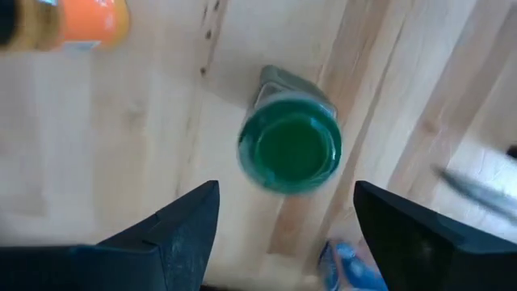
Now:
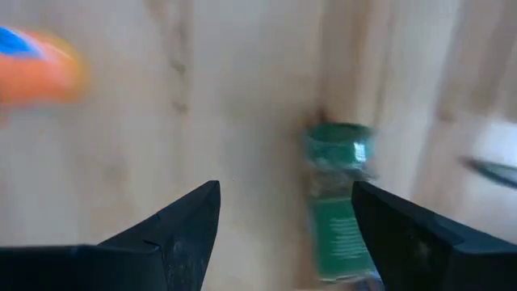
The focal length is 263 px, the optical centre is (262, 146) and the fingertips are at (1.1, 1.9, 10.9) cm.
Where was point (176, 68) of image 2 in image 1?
[206, 34]
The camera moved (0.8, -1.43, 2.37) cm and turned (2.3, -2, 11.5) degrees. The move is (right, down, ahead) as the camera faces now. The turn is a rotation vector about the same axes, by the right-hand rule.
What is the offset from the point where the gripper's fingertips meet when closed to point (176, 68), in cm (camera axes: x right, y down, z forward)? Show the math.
Match in image 1: (206, 34)
Lens distortion: small
Without the rotation = (206, 34) rotated by (-2.3, 2, -11.5) degrees = (197, 59)
Parallax in x = 197 - 176 = 21 px
Pixels from centre = 197 - 262 = -65 px
Depth = (focal length * move right - pixels from centre * move ahead) / parallax = (263 * 0.8 - (-65) * 2.37) / 21 = (210.4 - (-154.05)) / 21 = 364.45 / 21 = 17.4 cm
Right of the camera = (x - centre x) * depth / focal length = (176 - 262) * 17.4 / 263 = -5.7 cm
Down from the camera = (y - centre y) * depth / focal length = (68 - 146) * 17.4 / 263 = -5.2 cm
From the fingertips = (right, down, depth) - fingertips = (-5.7, -5.2, 17.4) - (1.1, 1.9, 10.9) = (-6.8, -7.1, 6.5) cm
Between the fingers? no
